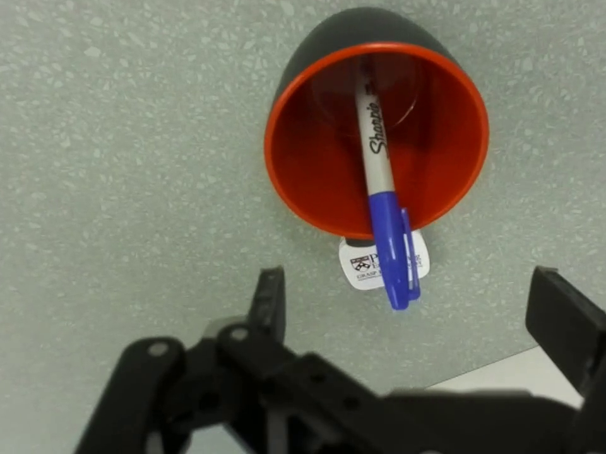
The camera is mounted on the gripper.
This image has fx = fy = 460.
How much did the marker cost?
The photo can't tell us what the marker cost.
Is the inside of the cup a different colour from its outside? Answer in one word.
Yes
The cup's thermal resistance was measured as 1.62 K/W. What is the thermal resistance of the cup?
The cup's thermal resistance is 1.62 K/W.
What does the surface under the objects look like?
It is a grey-green surface with lighter speckles.
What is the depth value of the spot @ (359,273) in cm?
34.0
